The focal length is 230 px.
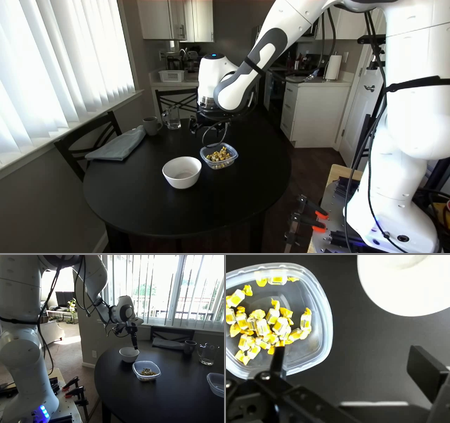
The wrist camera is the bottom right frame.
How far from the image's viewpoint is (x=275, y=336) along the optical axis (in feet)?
1.14

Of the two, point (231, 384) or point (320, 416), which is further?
point (231, 384)

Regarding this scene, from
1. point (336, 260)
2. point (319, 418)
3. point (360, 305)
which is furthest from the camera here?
point (360, 305)

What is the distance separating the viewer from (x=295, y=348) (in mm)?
383

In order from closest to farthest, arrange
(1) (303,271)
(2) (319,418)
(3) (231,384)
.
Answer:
(2) (319,418) < (3) (231,384) < (1) (303,271)

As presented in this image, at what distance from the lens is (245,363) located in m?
0.34

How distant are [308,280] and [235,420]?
0.663ft

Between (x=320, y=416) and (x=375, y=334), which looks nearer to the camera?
(x=320, y=416)

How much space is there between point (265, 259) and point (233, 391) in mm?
237

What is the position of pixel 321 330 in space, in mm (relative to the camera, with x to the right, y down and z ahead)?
(-24, -13, 331)

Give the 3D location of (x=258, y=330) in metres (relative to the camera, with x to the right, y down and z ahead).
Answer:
(-0.119, -0.012, 0.326)

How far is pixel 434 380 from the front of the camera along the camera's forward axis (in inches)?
5.43

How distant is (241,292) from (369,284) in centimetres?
17.5

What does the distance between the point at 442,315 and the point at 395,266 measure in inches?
5.51

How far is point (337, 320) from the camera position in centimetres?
37.6

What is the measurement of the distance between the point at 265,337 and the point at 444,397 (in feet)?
0.96

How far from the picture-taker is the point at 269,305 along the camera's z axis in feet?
1.09

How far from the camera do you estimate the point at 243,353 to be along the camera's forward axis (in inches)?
13.58

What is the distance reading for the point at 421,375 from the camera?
152mm

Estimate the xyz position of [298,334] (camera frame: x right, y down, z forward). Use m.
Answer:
(-0.064, -0.008, 0.362)

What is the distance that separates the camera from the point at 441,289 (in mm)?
316

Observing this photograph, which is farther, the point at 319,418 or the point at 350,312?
the point at 350,312

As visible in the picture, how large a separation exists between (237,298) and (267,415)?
23.5cm
